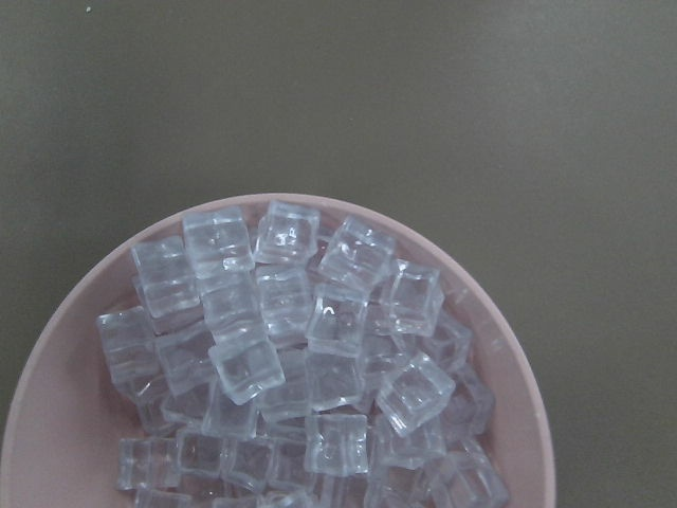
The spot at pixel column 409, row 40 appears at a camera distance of 31.6 centimeters.
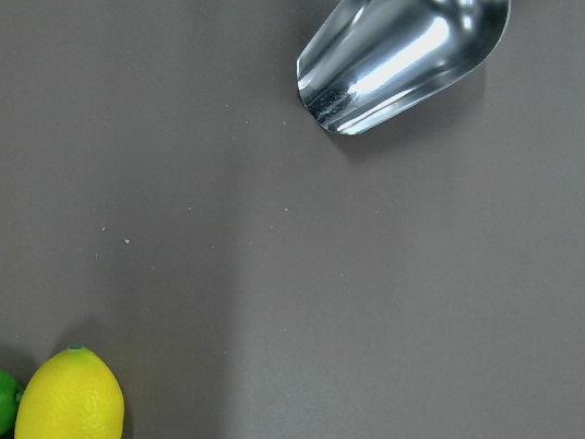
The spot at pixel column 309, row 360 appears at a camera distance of 36.3 centimeters.
